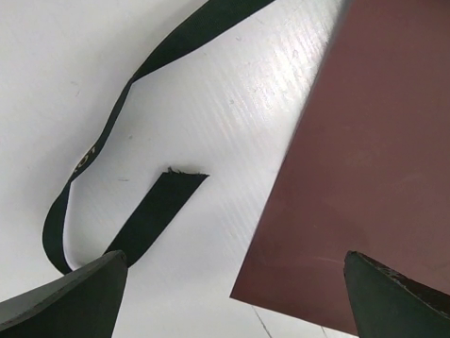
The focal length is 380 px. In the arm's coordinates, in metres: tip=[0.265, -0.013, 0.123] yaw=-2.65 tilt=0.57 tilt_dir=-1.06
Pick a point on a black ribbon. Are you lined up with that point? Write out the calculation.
Black ribbon: at (234, 3)
Going straight down, the gripper lands at: (224, 184)
Gap right in the picture ≈ 0.007 m
Gap up in the picture ≈ 0.107 m
Picture right, in the arm's axes = (cos(yaw), sin(yaw)) = (cos(-2.65), sin(-2.65)) = (-0.882, -0.472)
Picture up, in the arm's axes = (-sin(yaw), cos(yaw)) = (0.472, -0.882)
Move = gap right × picture right + gap up × picture up = 0.007 × (-0.882, -0.472) + 0.107 × (0.472, -0.882) = (0.044, -0.098) m
New position = tip + move = (0.265, -0.013) + (0.044, -0.098) = (0.309, -0.111) m
Distance to move = √(0.044² + (-0.098)²) = 0.107 m
Lined up (within 0.02 m)? 0.107 ≥ 0.02, so no
